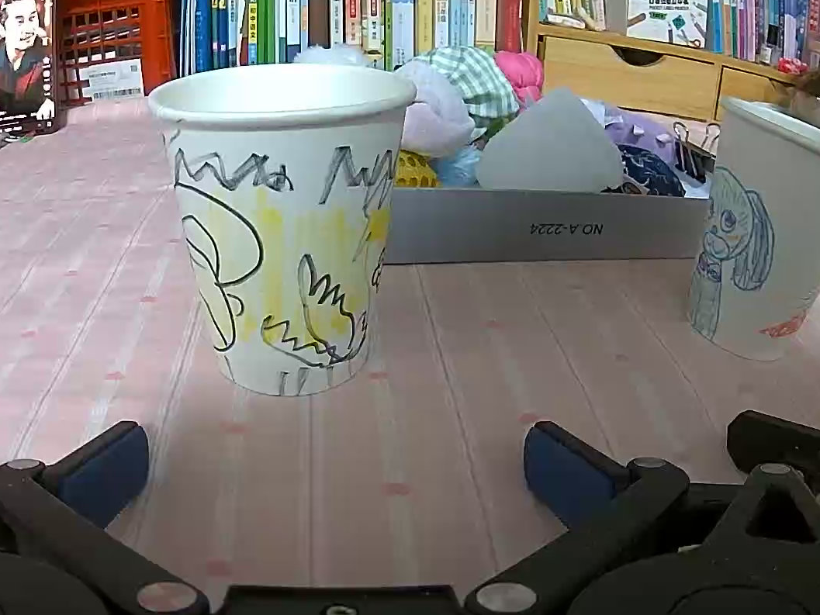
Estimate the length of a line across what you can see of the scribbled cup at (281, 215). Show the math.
True size ~ 10.6 cm
Endpoints: (281, 64), (281, 395)
Apparent size = 395 - 64 = 331 px
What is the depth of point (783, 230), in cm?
15.7
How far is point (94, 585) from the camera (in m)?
0.060
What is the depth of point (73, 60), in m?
0.512
